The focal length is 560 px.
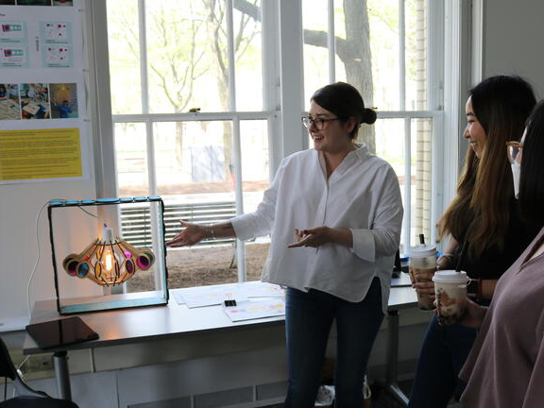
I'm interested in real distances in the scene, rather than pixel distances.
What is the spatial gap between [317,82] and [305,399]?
1635 mm

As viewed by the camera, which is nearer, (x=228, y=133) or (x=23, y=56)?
(x=23, y=56)

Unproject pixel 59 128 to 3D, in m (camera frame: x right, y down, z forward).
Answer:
(-0.92, -0.33, 2.44)

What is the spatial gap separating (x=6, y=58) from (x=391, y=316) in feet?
7.03

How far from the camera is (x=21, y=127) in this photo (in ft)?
7.90

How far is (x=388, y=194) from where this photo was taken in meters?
1.97

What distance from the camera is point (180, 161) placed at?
2753mm

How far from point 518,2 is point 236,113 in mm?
1727

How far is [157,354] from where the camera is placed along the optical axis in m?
2.30

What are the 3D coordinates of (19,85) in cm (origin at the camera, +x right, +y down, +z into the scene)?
(-107, -50, 239)

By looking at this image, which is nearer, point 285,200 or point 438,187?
point 285,200

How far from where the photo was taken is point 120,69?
260 centimetres

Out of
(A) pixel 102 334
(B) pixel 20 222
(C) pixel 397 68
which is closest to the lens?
(A) pixel 102 334

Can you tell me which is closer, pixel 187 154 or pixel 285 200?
pixel 285 200

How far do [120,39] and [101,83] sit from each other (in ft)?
0.81

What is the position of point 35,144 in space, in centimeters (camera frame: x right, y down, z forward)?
(-101, -25, 242)

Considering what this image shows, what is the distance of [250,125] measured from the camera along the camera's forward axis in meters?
2.83

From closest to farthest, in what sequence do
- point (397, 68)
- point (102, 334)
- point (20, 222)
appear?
point (102, 334) → point (20, 222) → point (397, 68)

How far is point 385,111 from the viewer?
307 centimetres

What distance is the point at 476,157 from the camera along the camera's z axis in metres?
1.74

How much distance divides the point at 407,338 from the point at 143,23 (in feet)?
7.21

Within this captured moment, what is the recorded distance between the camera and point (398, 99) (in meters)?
3.10

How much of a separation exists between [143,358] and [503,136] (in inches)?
63.7
